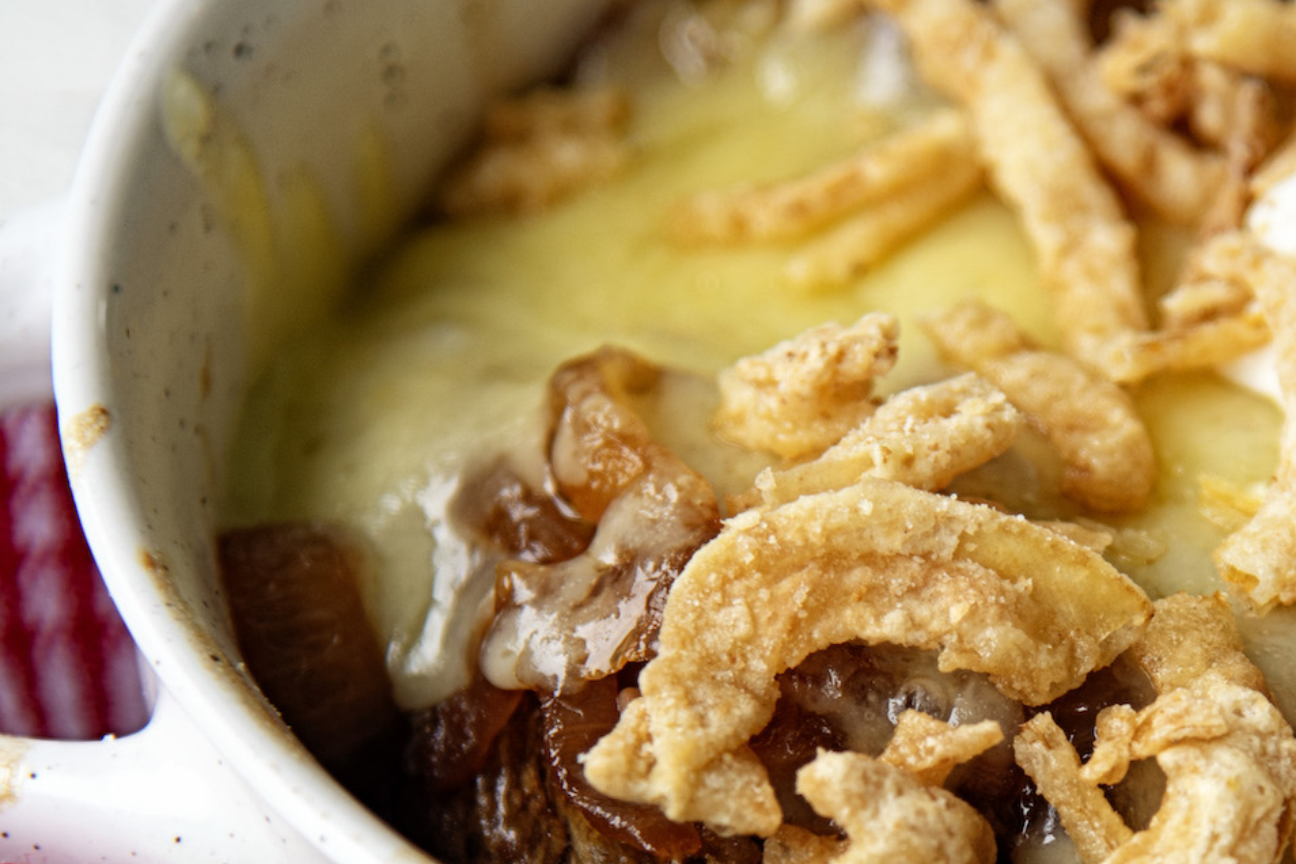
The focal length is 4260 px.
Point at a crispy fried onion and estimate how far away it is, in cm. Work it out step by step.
Position in the image: (849, 598)
Edges: (587, 761), (1083, 545)
Span in pixels = sqrt((1083 - 587)^2 + (761 - 545)^2) = 541 px
True span: about 3.1 cm
Depth = focal length * true span / span in pixels = 4260 * 3.1 / 541 = 24.4 cm
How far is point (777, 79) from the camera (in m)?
0.306
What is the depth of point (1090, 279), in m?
0.278
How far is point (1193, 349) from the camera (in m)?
0.272
